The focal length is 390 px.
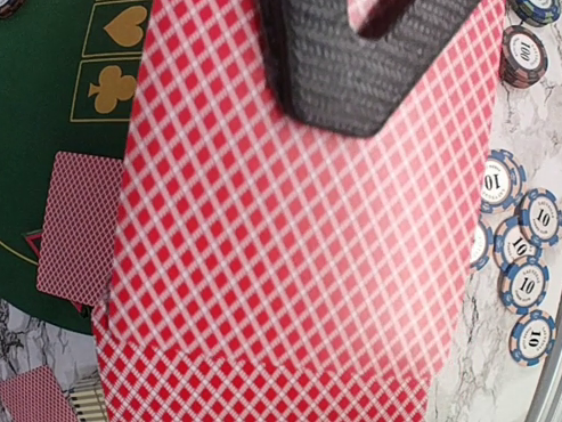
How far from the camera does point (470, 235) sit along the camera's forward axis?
64 millimetres

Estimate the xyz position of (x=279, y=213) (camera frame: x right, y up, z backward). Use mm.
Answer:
(0, 0, -59)

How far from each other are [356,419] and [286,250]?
3.6 centimetres

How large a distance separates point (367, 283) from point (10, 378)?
0.926 ft

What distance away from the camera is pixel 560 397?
0.705 feet

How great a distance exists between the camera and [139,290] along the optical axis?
5.9 centimetres

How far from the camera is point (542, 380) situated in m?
0.21

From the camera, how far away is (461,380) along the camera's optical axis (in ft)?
0.71

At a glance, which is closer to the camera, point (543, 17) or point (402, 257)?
point (402, 257)

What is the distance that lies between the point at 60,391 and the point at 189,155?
0.25 m

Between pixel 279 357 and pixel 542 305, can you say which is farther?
pixel 542 305

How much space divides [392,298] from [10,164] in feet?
0.85

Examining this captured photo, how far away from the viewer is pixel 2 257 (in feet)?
0.71

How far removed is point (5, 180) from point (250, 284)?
9.60 inches

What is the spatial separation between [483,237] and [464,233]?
17.9 cm

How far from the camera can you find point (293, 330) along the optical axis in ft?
0.20

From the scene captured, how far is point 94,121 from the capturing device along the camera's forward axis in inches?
8.60

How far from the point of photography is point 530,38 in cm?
20.6

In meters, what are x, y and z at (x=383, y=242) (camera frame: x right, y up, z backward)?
(0.017, -0.005, -0.061)

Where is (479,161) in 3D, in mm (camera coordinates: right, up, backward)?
(34, 9, -61)

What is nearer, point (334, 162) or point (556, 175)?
point (334, 162)
